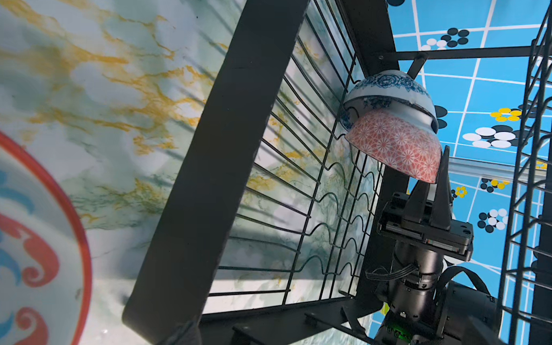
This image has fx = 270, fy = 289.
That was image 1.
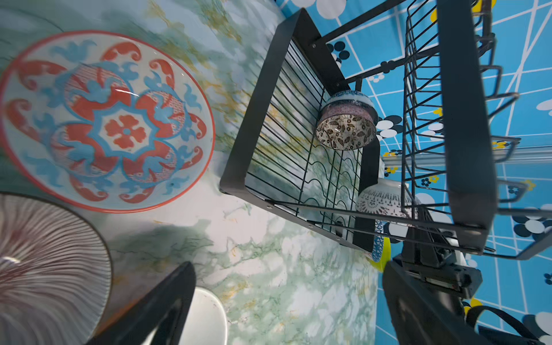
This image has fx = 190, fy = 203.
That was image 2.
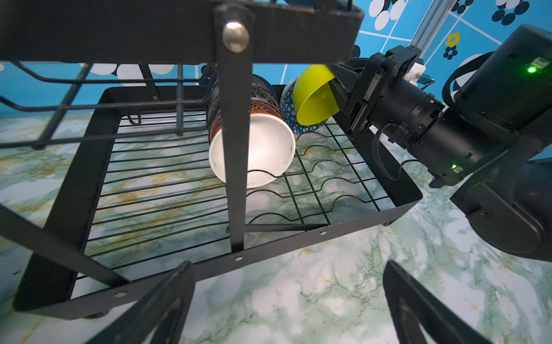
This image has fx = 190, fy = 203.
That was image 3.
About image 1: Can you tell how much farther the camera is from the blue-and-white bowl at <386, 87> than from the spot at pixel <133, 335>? 100 mm
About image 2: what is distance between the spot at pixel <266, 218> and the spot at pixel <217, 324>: 145 mm
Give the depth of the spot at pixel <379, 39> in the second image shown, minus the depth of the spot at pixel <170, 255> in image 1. 253 mm
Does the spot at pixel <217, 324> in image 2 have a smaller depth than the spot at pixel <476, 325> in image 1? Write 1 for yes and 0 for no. 0
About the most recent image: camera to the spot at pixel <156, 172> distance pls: 299 mm
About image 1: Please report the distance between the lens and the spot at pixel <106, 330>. 168 mm
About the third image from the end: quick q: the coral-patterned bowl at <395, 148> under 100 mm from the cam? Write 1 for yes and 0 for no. 0
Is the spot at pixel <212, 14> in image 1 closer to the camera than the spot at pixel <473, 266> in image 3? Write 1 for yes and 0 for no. 1
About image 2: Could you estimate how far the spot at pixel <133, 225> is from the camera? 188 mm
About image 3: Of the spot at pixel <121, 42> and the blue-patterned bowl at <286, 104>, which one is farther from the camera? the blue-patterned bowl at <286, 104>
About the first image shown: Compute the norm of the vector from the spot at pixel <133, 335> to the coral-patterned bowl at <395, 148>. 251 mm
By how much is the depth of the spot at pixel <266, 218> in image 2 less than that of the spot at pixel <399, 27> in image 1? 50 mm
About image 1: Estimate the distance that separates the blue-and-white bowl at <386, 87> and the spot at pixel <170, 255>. 253 mm
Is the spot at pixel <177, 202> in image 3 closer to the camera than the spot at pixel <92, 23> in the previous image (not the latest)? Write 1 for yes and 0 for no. 0
